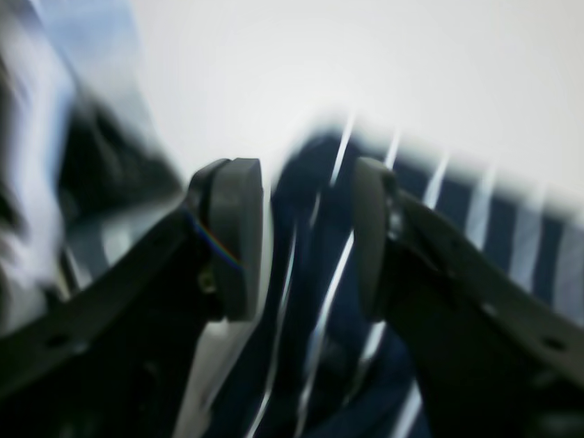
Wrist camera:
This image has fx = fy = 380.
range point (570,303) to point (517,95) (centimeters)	12.9
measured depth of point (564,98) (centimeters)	22.1
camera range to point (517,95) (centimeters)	22.4
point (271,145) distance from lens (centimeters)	23.1
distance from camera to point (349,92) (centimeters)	23.3
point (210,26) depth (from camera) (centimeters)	24.8
